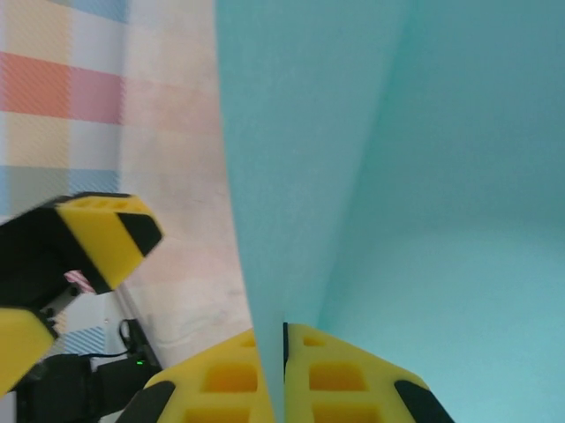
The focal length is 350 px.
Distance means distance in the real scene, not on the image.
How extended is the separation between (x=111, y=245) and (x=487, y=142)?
0.19m

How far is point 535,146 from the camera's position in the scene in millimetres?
119

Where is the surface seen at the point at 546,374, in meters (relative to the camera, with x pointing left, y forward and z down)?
(-0.092, 0.118, 0.056)

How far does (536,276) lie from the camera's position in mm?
120

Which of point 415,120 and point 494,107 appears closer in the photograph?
point 494,107

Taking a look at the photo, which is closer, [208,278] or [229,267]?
[229,267]

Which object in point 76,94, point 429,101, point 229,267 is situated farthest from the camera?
point 76,94

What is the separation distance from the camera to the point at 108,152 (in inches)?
25.70

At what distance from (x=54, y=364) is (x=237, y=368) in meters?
0.44

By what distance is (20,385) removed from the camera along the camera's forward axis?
1.235 feet

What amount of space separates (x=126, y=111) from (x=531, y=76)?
57.6cm

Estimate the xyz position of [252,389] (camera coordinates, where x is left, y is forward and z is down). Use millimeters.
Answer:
(5, 71, 36)

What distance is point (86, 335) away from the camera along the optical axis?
29.16 inches

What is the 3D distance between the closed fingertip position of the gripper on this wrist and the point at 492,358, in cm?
9.2

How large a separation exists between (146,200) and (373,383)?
1.575 feet

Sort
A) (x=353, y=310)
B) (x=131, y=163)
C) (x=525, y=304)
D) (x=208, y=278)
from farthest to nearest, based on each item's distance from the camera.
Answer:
1. (x=131, y=163)
2. (x=208, y=278)
3. (x=353, y=310)
4. (x=525, y=304)

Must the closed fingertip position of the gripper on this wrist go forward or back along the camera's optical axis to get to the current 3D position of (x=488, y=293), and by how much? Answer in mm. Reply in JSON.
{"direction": "forward", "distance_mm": 40}

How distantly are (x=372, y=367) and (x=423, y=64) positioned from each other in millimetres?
136

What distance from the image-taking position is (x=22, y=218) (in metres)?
0.19

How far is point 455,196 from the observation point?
142mm

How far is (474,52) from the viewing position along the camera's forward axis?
0.14 m

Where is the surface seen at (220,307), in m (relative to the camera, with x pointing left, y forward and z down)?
(0.053, 0.315, 0.087)

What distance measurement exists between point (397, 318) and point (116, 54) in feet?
2.15

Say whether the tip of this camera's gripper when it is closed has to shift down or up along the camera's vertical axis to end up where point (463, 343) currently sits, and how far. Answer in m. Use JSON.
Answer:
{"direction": "down", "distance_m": 0.018}

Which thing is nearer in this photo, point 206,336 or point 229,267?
point 229,267

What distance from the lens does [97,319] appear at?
74.6 centimetres

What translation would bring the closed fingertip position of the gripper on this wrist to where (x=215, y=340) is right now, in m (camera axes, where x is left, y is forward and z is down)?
(0.060, 0.230, 0.084)
